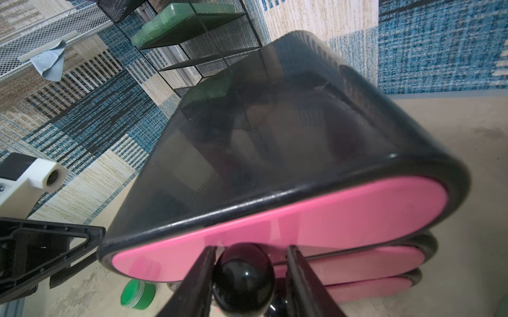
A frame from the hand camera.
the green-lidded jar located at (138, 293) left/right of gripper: Left
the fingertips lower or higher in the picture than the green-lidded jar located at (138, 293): Higher
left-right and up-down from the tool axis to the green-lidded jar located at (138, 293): Left: 6.7 inches / down: 8.0 inches
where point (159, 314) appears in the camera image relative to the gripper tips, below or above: Below
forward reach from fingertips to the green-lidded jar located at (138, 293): 3.5 inches
